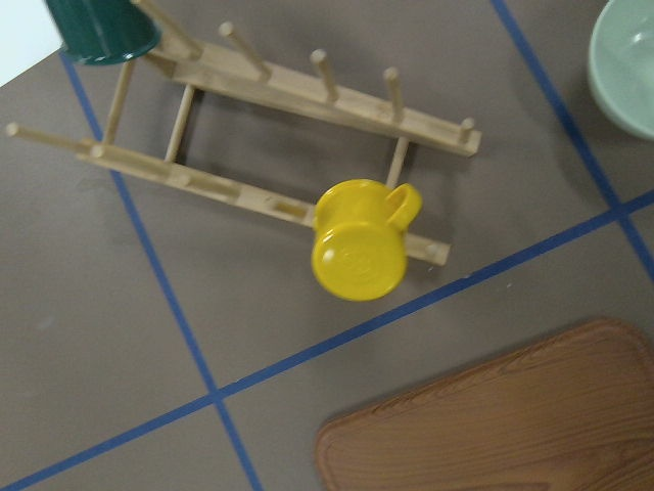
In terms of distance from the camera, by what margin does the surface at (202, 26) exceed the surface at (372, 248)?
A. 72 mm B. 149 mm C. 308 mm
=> B. 149 mm
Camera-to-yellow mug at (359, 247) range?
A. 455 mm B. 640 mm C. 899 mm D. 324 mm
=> D. 324 mm
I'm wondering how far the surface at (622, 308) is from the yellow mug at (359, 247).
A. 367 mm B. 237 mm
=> B. 237 mm
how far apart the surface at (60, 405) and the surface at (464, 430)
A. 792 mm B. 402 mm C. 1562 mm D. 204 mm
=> B. 402 mm
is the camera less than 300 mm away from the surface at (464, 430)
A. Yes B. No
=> B. No
